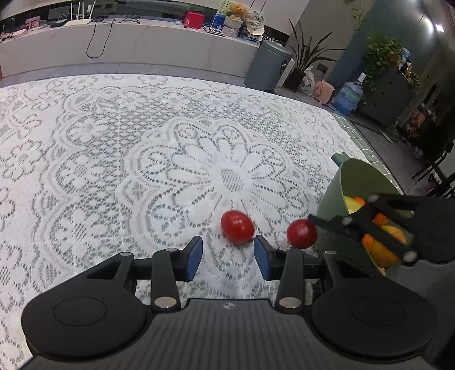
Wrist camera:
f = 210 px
what depth is the red cherry tomato at
Roughly is fine.
8 in
How far apart, point to point, are the grey bin at (267, 66) and the red cherry tomato at (237, 226)? Roughly is fine.
60 in
The green bowl — depth? Roughly is fine.
8 in
is the red cherry tomato thinner than 0.6 in across
Return a boolean.
false
Depth of the grey bin from the viewer? Roughly is fine.
53 in
